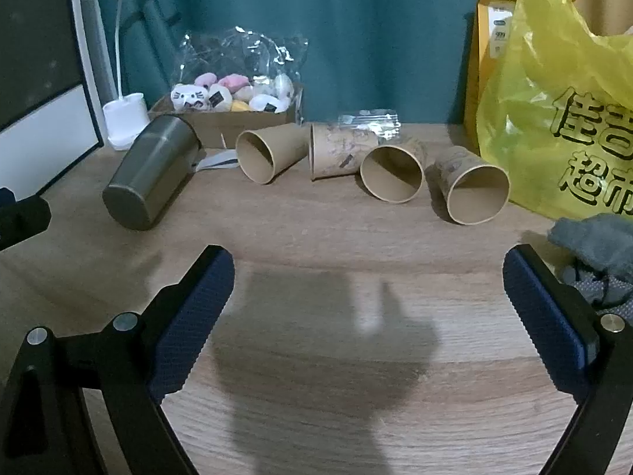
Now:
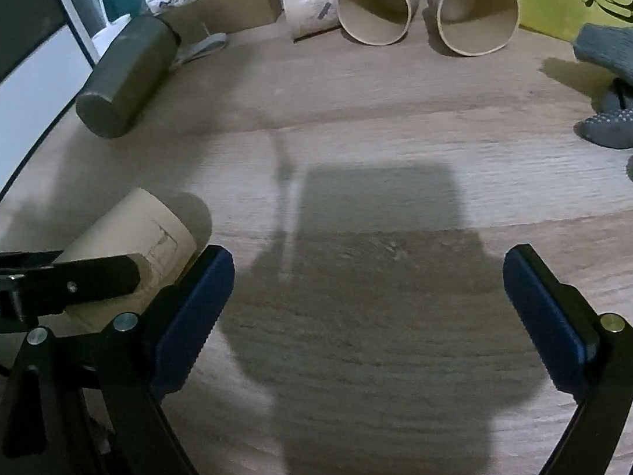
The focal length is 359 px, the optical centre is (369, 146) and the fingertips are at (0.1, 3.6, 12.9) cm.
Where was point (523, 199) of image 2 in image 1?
[503, 343]
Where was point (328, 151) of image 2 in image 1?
[356, 297]
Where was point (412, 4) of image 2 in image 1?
[424, 172]
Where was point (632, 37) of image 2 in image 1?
[591, 230]
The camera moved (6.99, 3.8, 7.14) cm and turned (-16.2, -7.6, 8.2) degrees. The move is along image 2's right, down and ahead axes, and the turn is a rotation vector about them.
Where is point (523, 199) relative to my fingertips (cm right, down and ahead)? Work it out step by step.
Match in image 1: (503, 343)
Lens distortion: too large to triangulate
Depth by eye ~ 17.7 cm
Right of the camera ~ 8.2 cm
Down from the camera ~ 2.8 cm
Offset = (right, down, depth) - fingertips = (8.2, 2.8, 17.7) - (0.1, 3.6, 12.9) = (8.1, -0.8, 4.8) cm
Between the fingers? no
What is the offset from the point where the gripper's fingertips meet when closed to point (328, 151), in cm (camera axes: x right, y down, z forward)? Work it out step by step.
Match in image 1: (356, 297)
Lens distortion: small
Without the rotation = (356, 297) rotated by (16.2, 7.6, -8.2) degrees = (416, 185)
Disparity in x = 416 - 328 = 88 px
Pixels from centre = 416 - 369 = 47 px
Depth = (focal length * move right - pixels from centre * move ahead) / disparity = (359 * 6.99 - 47 * 7.14) / 88 = (2509.41 - 335.58) / 88 = 2173.83 / 88 = 24.7 cm
Right of the camera = (x - centre x) * depth / focal length = (328 - 369) * 24.7 / 359 = -2.8 cm
Down from the camera = (y - centre y) * depth / focal length = (151 - 146) * 24.7 / 359 = 0.3 cm
Offset = (right, down, depth) - fingertips = (-2.8, 0.3, 24.7) - (0.1, 3.6, 12.9) = (-2.9, -3.3, 11.8) cm
Between the fingers? no
